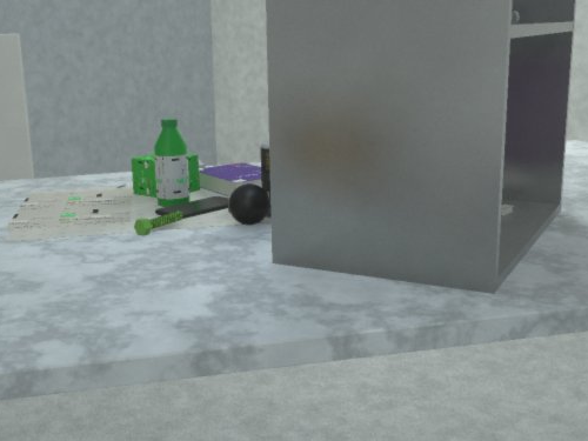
Input: 9.7 ft — is the phone seen at (x=196, y=207) closer than that to the camera?
Output: Yes.
Input: From this vantage point, how far off is the point at (x=418, y=416) (feet)? No need to be exact. Tell me briefly.
Output: Somewhere near 7 ft.
Input: Of the point at (x=218, y=192) and the point at (x=246, y=206), which sits deeper in the scene? Answer in a sentence.
Output: That would be the point at (x=218, y=192).
Input: Estimate how far from the lens the bottle seen at (x=171, y=166) is. (Unit: feet) No need to be exact. Tell me briefly.
Output: Somewhere near 4 ft.
